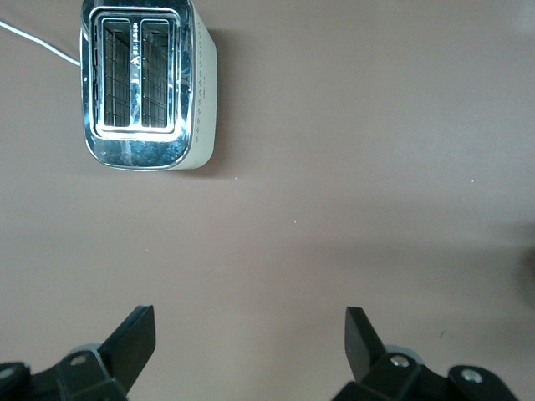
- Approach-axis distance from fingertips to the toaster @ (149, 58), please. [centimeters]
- 31.1 cm.
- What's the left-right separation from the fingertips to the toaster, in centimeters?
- 16.1 cm left.
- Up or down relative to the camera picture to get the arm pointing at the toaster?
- Up.
